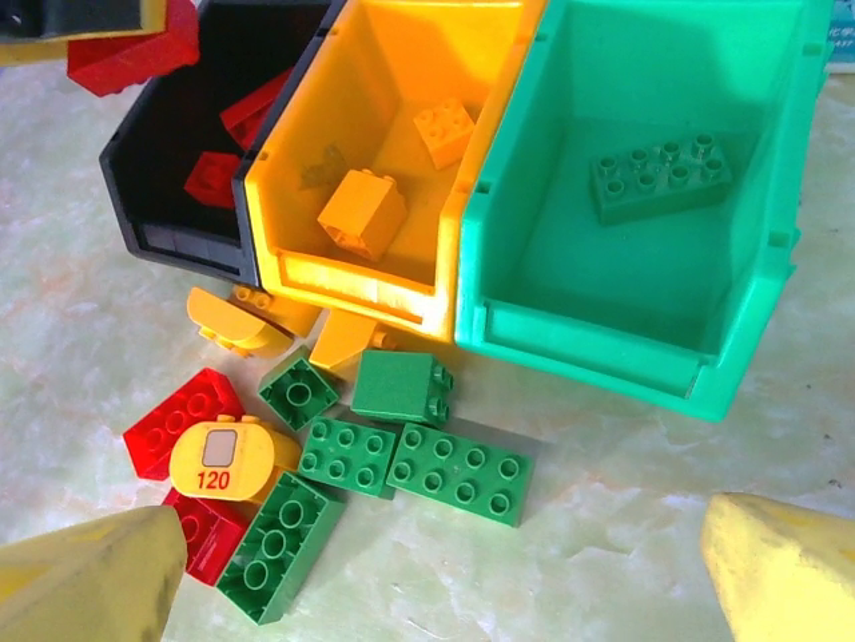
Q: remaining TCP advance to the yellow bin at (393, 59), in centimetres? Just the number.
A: 30.1
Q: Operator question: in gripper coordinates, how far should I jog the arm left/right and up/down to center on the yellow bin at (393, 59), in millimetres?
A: 26 to the left, then 86 up
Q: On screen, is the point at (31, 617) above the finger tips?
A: no
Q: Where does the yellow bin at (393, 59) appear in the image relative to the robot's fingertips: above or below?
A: above
